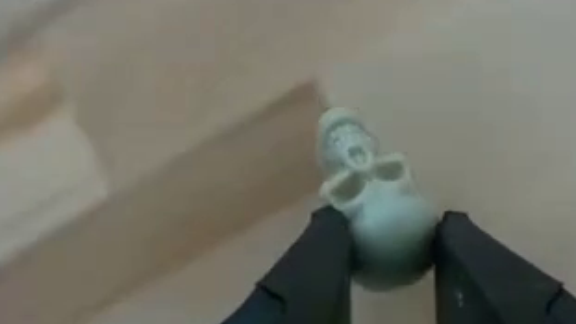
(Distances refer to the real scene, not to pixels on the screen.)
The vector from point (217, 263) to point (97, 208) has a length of 3cm.
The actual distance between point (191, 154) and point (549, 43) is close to 8cm.
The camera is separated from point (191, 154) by 14cm.
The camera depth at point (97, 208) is 14cm.
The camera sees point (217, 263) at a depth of 14cm.
